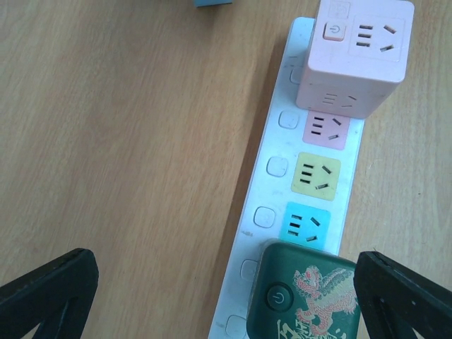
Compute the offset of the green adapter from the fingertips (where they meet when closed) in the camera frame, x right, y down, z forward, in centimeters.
(4.4, 3.6, 5.2)
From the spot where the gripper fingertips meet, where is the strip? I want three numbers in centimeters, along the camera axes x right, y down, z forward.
(3.6, -0.9, 12.4)
